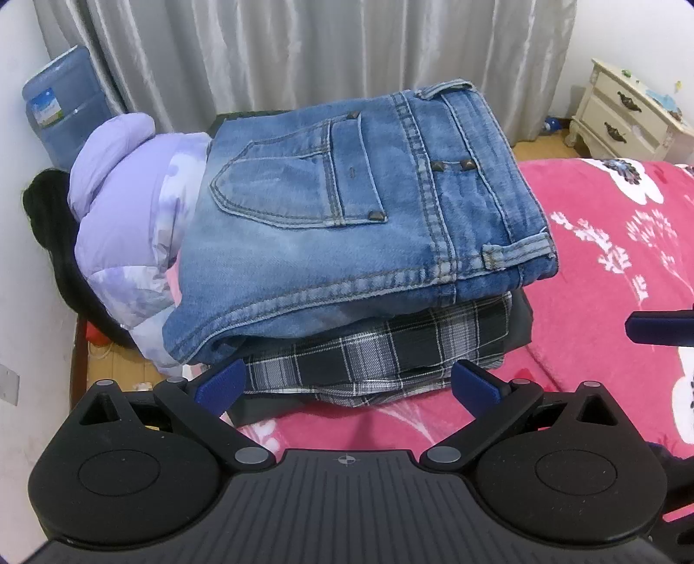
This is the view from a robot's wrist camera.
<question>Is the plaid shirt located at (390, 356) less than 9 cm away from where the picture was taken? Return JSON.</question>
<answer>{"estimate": false}</answer>
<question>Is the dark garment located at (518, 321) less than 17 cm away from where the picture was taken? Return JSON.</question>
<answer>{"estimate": false}</answer>
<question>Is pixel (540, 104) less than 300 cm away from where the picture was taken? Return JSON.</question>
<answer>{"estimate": true}</answer>
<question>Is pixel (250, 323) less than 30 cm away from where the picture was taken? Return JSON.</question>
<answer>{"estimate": true}</answer>
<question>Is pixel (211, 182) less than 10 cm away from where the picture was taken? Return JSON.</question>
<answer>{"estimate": false}</answer>
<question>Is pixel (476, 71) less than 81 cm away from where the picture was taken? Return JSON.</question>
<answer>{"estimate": false}</answer>
